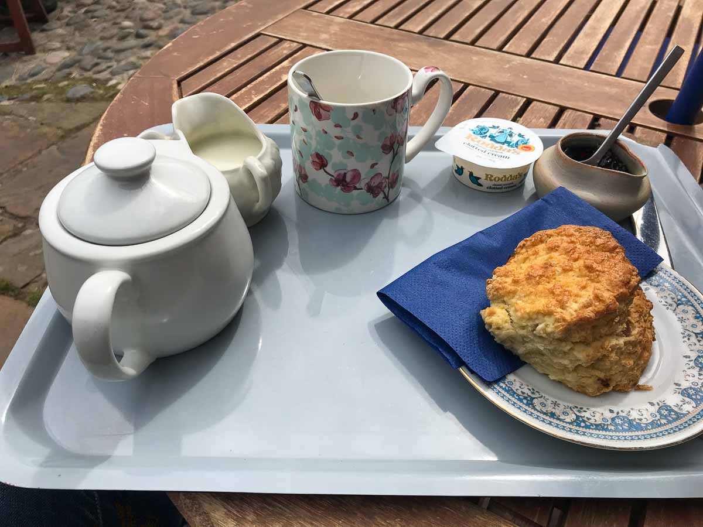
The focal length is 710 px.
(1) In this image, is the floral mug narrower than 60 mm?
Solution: Nope.
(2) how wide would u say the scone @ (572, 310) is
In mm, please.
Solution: 79 mm.
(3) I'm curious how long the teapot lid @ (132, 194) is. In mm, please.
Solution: 77 mm.
